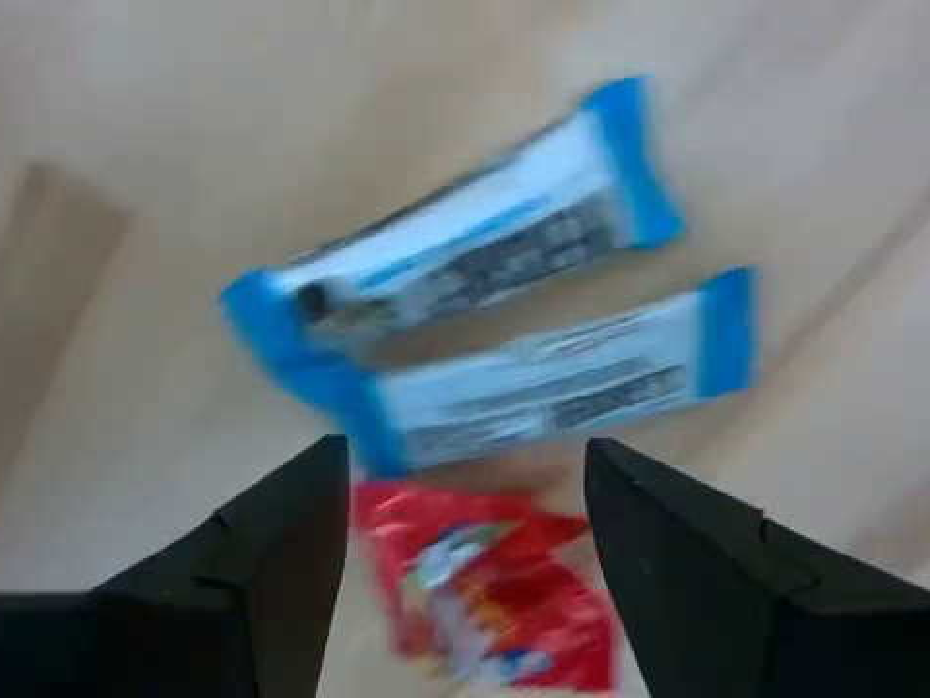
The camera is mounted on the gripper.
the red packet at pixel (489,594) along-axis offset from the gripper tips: 1.0 inches.
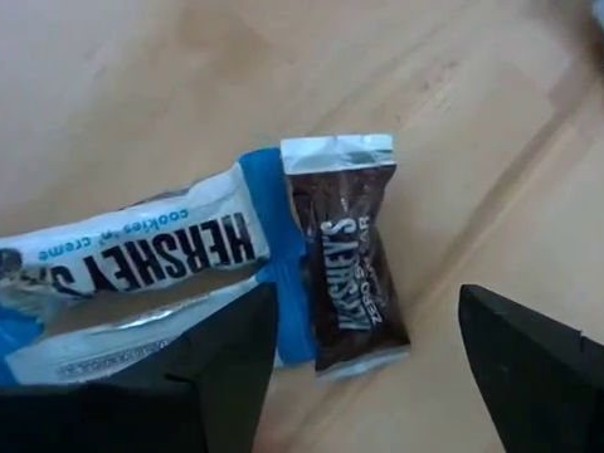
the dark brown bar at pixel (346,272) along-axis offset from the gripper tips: 0.3 inches.
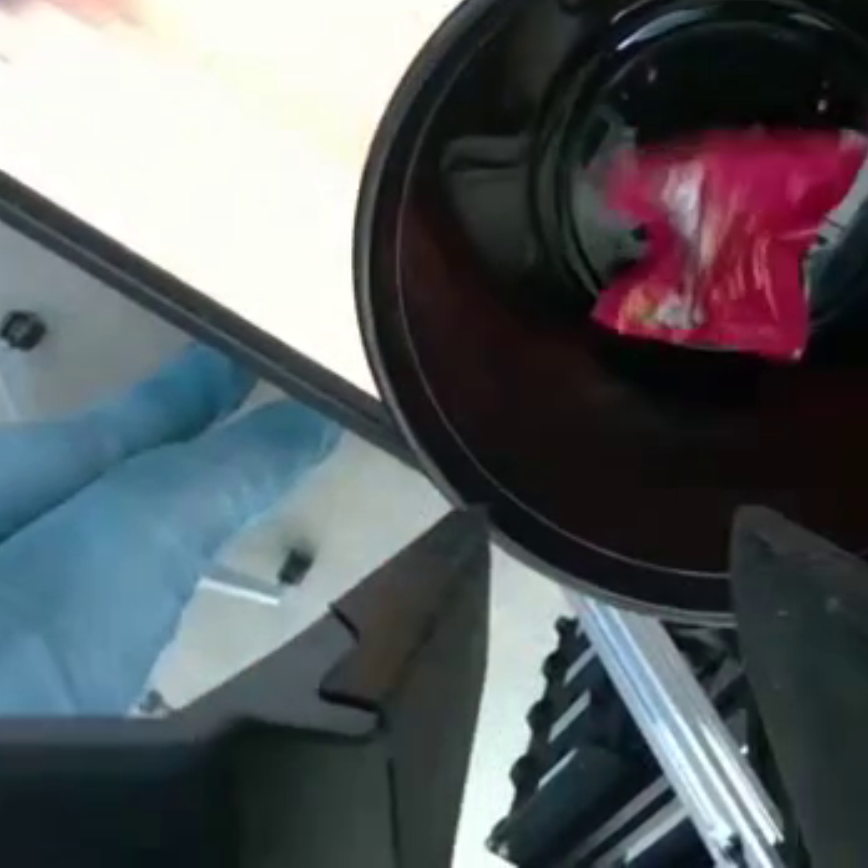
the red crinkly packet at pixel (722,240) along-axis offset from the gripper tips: 6.0 inches.
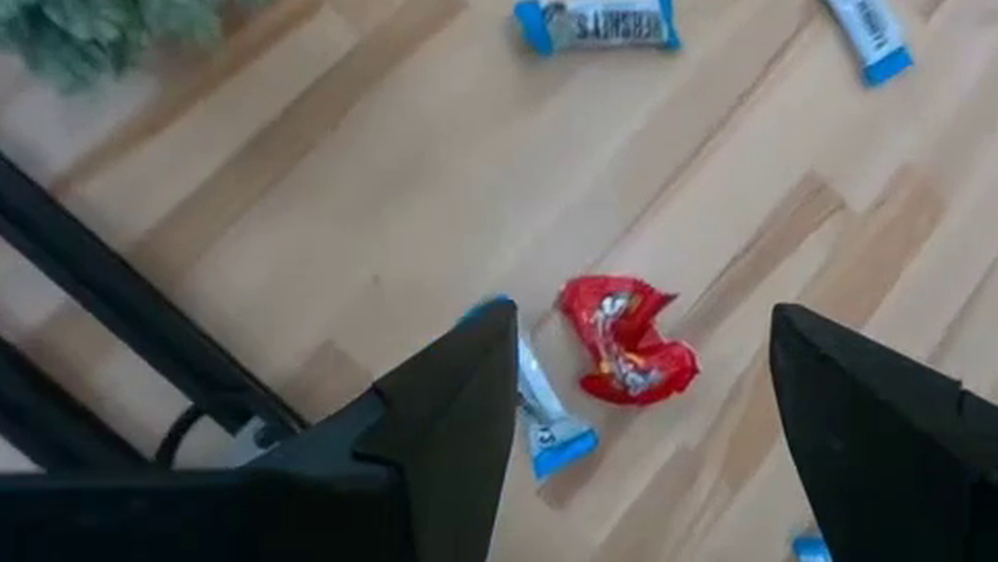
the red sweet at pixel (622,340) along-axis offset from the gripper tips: 7.8 inches.
